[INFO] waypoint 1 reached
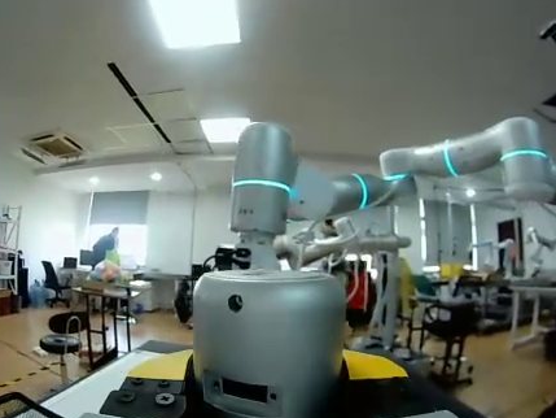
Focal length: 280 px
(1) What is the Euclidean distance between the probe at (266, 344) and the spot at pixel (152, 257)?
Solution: The vector from the probe at (266, 344) to the spot at pixel (152, 257) has a length of 5.18 m.
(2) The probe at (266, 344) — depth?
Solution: The depth at the probe at (266, 344) is 0.07 m.
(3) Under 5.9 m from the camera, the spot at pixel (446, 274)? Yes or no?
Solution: Yes
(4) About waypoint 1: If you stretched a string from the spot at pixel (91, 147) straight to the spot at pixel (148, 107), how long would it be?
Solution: The spot at pixel (91, 147) and the spot at pixel (148, 107) are 1.58 m apart.
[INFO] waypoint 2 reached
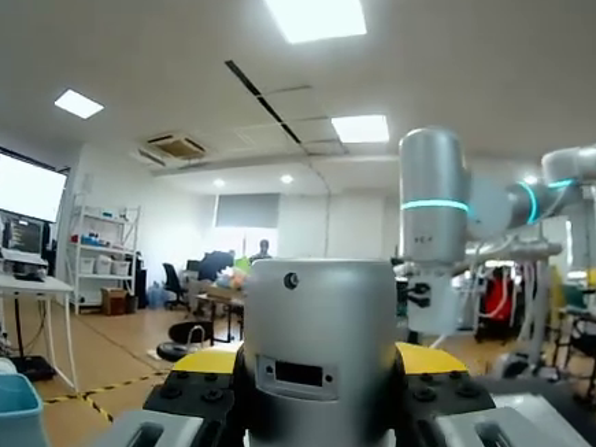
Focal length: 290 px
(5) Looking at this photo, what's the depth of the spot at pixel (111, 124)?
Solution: In this image, the depth of the spot at pixel (111, 124) is roughly 3.19 m.
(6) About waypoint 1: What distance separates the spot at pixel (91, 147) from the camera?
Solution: The spot at pixel (91, 147) sits 3.40 m from the camera.
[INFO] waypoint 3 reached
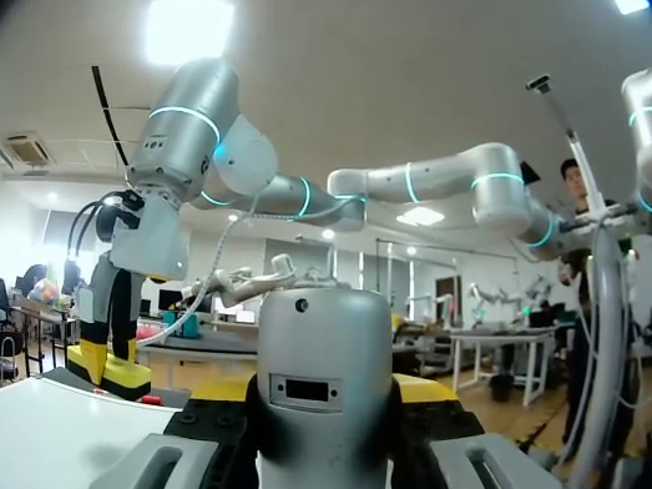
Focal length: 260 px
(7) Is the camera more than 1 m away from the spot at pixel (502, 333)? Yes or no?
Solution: Yes
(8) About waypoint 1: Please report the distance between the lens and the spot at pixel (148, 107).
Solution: The spot at pixel (148, 107) appears at a camera distance of 2.66 m.
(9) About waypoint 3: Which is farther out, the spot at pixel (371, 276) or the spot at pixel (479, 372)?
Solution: Comparing the spot at pixel (479, 372) and the spot at pixel (371, 276), the more distant object is the spot at pixel (371, 276).
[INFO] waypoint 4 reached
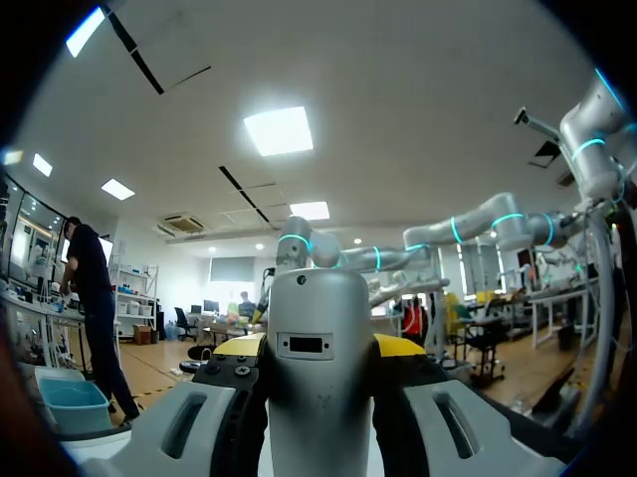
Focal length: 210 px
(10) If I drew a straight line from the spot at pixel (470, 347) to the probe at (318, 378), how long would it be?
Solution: A string stretched from the spot at pixel (470, 347) to the probe at (318, 378) would measure 3.75 m.
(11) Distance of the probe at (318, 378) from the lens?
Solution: The probe at (318, 378) has a depth from the camera of 0.07 m.
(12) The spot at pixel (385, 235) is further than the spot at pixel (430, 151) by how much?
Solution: The difference in camera distance, the spot at pixel (385, 235) minus the spot at pixel (430, 151), is 2.40 m.
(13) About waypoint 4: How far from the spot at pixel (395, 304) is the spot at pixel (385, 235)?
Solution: The straight-line distance between the spot at pixel (385, 235) and the spot at pixel (395, 304) is 1.70 m.
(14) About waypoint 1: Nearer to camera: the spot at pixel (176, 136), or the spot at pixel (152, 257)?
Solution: Between the spot at pixel (176, 136) and the spot at pixel (152, 257), the lens is nearest to the spot at pixel (176, 136).
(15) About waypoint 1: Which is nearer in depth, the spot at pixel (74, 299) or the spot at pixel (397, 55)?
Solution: Looking at the spot at pixel (74, 299) and the spot at pixel (397, 55), the camera sits closer to the spot at pixel (397, 55).
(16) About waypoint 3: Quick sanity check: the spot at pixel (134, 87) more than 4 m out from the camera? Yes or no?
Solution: No
